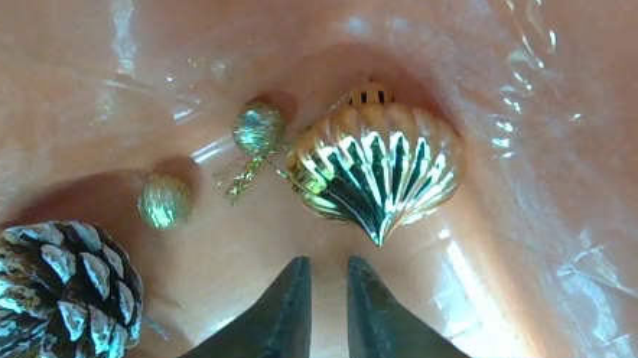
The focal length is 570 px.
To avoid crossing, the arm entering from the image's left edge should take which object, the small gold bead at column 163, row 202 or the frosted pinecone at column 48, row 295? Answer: the frosted pinecone
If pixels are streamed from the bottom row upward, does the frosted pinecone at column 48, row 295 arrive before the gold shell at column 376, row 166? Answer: yes
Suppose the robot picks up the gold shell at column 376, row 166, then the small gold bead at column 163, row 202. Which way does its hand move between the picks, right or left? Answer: left
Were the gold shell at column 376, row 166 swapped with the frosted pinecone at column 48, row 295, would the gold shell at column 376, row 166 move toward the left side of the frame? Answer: yes
